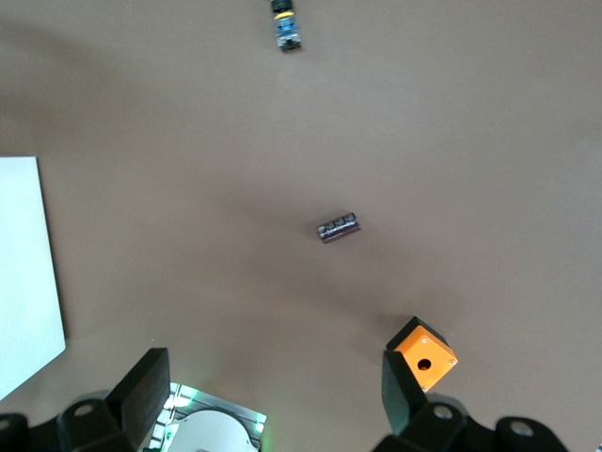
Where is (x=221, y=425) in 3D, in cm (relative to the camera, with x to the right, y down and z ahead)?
(-14.9, 35.8, 65.6)

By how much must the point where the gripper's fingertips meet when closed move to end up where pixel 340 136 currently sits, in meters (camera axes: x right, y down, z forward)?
(0.067, -0.199, 0.392)

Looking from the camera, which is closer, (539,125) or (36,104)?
(539,125)

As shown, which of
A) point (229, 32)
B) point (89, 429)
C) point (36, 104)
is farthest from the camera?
point (36, 104)

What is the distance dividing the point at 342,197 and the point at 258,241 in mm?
157

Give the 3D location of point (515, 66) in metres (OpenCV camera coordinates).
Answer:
(0.304, -0.230, 0.516)

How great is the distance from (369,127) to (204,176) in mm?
270

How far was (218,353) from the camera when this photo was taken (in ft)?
2.17

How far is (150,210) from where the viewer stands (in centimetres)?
60.6

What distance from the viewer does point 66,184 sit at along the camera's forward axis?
604mm

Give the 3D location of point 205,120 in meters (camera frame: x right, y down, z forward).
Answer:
(-0.152, -0.167, 0.564)

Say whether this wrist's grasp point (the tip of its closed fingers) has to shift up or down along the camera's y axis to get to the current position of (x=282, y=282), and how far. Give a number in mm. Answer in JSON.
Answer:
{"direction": "down", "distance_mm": 35}

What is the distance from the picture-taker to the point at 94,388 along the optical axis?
70.1 centimetres

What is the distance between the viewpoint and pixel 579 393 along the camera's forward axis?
632 millimetres

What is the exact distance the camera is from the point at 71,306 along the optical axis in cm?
66.0

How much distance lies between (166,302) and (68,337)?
21.4 centimetres

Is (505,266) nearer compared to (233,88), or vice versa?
(233,88)

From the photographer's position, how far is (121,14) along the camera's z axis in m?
0.54

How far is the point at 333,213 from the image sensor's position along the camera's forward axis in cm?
58.6

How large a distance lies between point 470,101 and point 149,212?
53.4 centimetres

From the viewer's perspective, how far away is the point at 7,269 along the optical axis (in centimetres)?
53.9

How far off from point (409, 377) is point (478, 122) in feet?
1.69

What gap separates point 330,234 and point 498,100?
0.32 meters

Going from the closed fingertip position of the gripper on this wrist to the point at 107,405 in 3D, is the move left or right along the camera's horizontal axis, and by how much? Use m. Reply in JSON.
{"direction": "left", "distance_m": 0.051}

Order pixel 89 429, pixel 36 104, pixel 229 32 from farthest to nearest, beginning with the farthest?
1. pixel 36 104
2. pixel 229 32
3. pixel 89 429

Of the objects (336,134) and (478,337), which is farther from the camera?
(478,337)

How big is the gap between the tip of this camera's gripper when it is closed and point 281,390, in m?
0.56
